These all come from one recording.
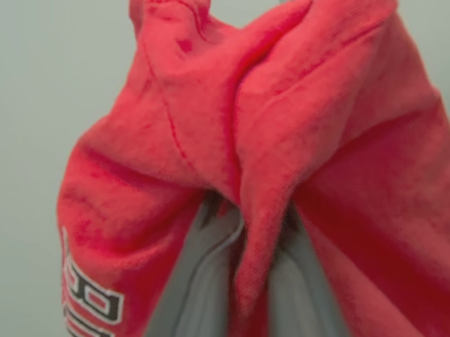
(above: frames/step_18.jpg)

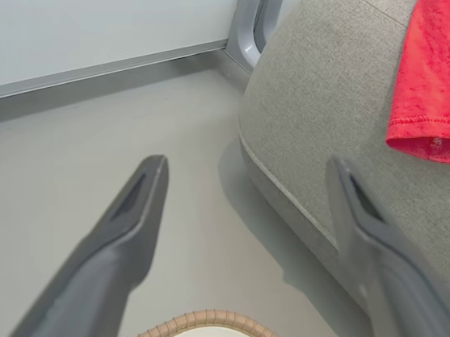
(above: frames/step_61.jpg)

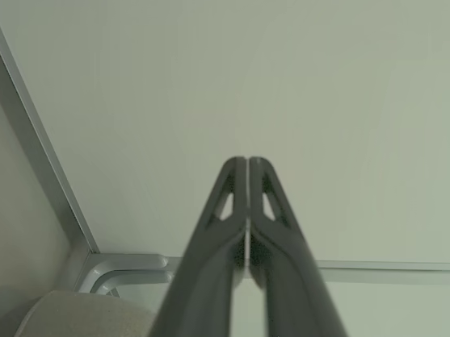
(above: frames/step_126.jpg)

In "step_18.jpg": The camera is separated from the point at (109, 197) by 99 millimeters.
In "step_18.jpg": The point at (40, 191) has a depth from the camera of 459 millimeters.
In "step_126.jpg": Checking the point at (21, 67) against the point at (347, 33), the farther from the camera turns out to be the point at (21, 67).
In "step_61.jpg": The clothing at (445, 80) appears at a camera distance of 289 millimeters.
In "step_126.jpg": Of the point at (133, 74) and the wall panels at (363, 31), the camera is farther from the point at (133, 74).
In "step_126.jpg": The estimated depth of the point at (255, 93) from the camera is 630 millimeters.
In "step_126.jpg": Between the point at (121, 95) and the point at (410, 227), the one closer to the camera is the point at (121, 95).
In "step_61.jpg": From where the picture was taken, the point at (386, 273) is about 70 millimeters away.
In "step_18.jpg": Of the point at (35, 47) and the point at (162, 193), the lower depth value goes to the point at (162, 193).
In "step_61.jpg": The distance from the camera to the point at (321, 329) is 476 millimeters.
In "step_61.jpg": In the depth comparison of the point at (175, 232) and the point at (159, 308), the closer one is the point at (159, 308).
